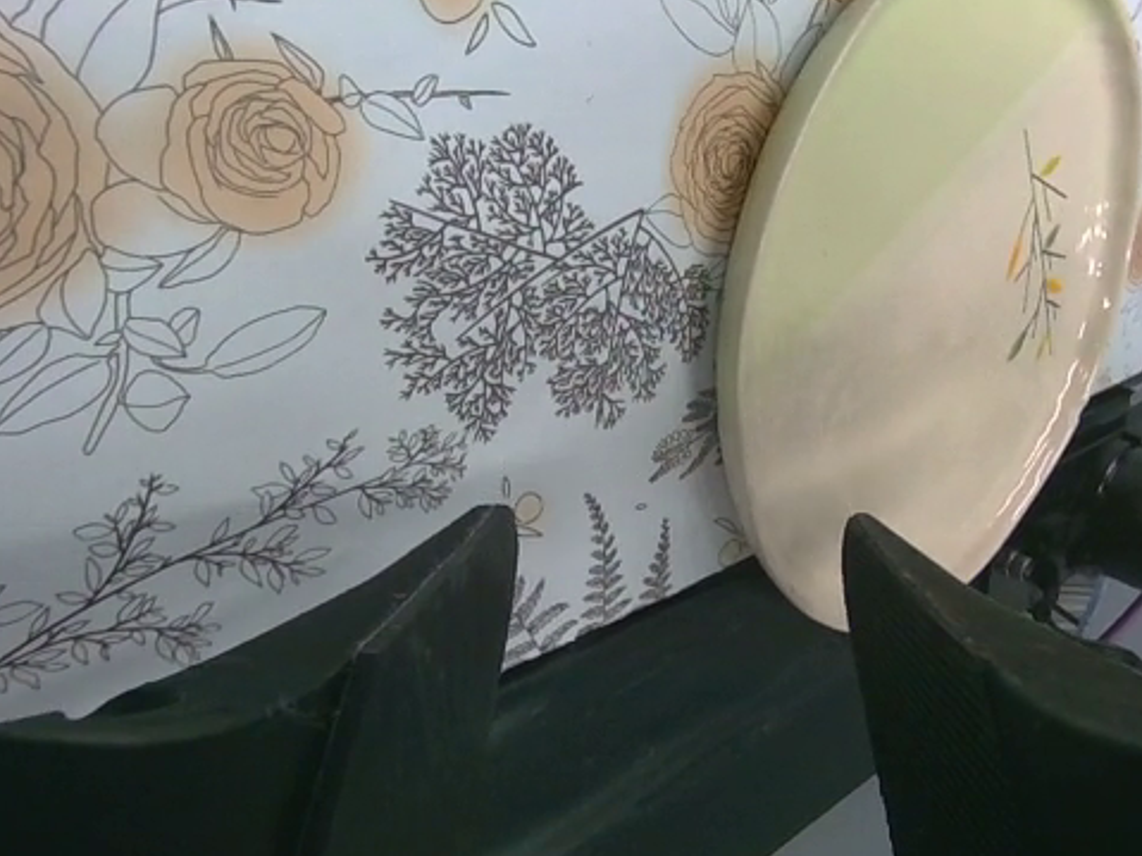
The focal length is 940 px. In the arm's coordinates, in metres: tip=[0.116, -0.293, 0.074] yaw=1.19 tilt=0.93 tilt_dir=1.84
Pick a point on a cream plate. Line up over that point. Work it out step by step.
Cream plate: at (928, 258)
Going straight down, the gripper lands at: (471, 442)
Error right in the image ≈ 0.153 m
Error up in the image ≈ 0.015 m
Image right, in the arm's axes = (cos(yaw), sin(yaw)) = (cos(1.19), sin(1.19)) = (0.372, 0.928)
Image up, in the arm's axes = (-sin(yaw), cos(yaw)) = (-0.928, 0.372)
Move = error right × image right + error up × image up = 0.153 × (0.372, 0.928) + 0.015 × (-0.928, 0.372) = (0.043, 0.148) m
Target = tip + move = (0.116, -0.293) + (0.043, 0.148) = (0.159, -0.145) m
Distance to move = √(0.043² + 0.148²) = 0.154 m
Lined up already (within 0.02 m)? 0.154 ≥ 0.02, so no
